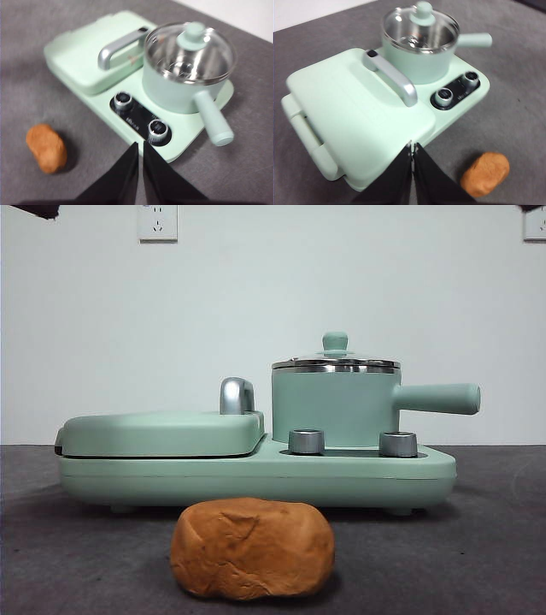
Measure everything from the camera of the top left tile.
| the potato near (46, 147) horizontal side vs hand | left |
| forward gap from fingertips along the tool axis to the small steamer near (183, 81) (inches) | 7.2 |
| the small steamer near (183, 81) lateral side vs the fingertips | right |
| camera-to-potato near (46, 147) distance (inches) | 12.4 |
